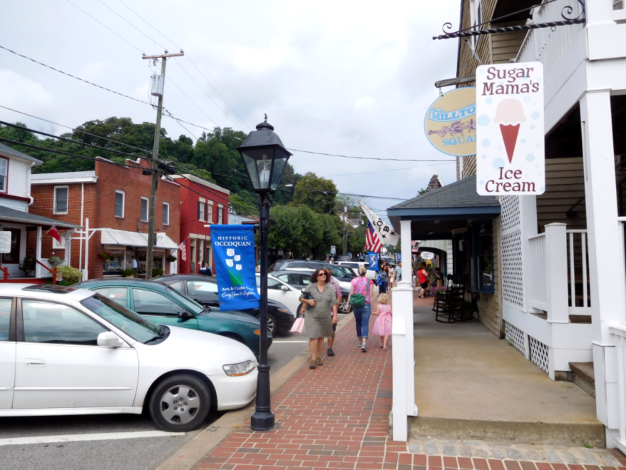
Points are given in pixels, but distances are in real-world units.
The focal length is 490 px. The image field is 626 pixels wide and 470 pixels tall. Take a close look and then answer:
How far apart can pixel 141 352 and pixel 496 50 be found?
8345 mm

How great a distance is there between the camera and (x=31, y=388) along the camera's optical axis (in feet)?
16.5

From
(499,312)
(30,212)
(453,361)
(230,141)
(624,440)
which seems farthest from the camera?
(230,141)

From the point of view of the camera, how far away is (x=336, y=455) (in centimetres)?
437

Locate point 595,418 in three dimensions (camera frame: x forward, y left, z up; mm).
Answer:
(4504, -2576, -1673)

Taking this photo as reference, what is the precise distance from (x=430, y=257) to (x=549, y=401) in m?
27.6

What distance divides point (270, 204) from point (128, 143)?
4216 centimetres

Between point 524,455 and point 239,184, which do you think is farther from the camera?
point 239,184

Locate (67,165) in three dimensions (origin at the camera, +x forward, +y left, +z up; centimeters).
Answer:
(4203, 2090, 591)

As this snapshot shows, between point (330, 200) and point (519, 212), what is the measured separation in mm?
63737

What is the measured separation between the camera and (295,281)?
16922 millimetres

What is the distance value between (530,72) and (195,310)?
5.64m

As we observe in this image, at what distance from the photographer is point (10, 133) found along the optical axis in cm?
3941

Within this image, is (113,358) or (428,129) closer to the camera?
(113,358)

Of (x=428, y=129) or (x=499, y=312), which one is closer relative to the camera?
(x=428, y=129)

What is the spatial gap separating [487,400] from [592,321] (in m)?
1.35

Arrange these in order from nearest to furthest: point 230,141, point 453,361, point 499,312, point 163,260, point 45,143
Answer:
point 453,361 → point 499,312 → point 163,260 → point 45,143 → point 230,141

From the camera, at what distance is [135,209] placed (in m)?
29.1

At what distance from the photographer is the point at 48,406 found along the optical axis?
510cm

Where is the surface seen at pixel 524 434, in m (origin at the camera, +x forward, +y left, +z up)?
(4.48, -1.91, -1.81)

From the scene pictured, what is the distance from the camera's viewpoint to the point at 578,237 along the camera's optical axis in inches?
355

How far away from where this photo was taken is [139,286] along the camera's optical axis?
7793 mm

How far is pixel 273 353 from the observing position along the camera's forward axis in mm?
9742
